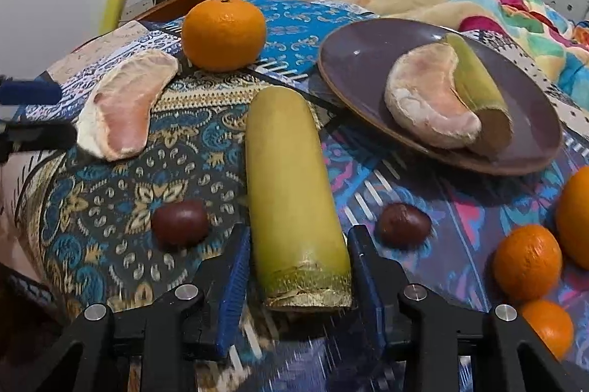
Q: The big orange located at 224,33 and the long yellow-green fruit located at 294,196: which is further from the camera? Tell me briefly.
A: That's the big orange.
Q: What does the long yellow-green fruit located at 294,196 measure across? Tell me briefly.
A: Roughly 1.3 inches.
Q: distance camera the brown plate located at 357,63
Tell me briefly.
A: The camera is 8.7 inches from the brown plate located at 357,63.
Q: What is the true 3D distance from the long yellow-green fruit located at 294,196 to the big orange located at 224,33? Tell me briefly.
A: It's about 5.4 inches.
